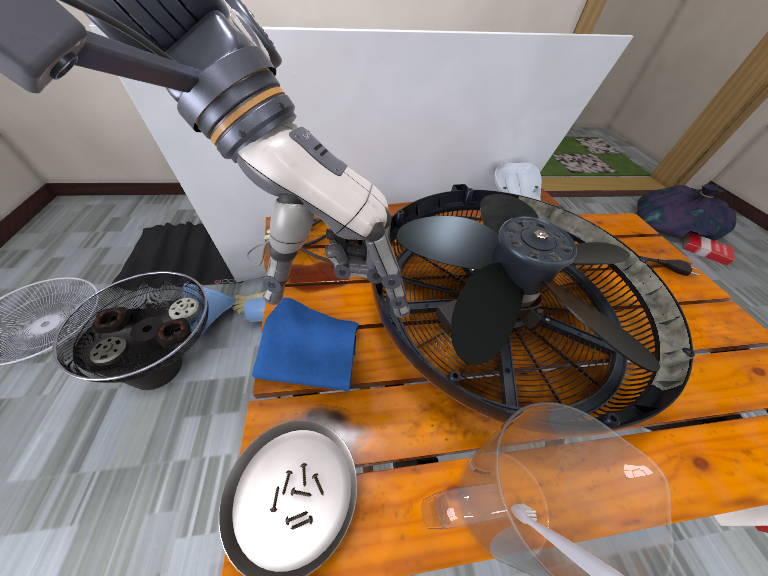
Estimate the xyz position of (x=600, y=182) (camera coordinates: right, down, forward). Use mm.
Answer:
(1798, -876, 2361)

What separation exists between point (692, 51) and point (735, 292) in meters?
2.304

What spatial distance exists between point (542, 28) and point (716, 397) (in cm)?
184.2

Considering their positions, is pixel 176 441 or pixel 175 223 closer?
pixel 176 441

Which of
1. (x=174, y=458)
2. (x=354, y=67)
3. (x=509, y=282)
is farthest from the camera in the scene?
(x=174, y=458)

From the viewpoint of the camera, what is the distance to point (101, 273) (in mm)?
1392

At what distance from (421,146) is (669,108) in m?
3.105

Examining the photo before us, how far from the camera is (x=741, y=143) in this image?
6.976ft

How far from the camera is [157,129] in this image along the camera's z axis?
76.6 centimetres

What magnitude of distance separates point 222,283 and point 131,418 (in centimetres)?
63.5

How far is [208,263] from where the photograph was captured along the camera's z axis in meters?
1.477

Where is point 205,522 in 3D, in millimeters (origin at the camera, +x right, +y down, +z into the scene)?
(-519, 682, 827)

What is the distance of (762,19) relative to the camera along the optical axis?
6.667 ft

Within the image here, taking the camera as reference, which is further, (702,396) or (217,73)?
(702,396)

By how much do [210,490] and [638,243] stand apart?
1348 mm

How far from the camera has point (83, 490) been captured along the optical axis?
2.804 ft

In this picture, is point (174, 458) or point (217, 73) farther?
point (174, 458)

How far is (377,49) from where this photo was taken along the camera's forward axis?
0.798 m

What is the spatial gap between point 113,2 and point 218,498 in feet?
3.700

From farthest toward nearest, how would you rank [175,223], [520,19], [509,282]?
[175,223], [520,19], [509,282]

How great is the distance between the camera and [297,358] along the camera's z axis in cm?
38.3

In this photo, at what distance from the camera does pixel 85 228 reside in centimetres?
158.9

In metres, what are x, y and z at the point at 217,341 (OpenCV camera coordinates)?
(-0.703, 0.226, 1.200)
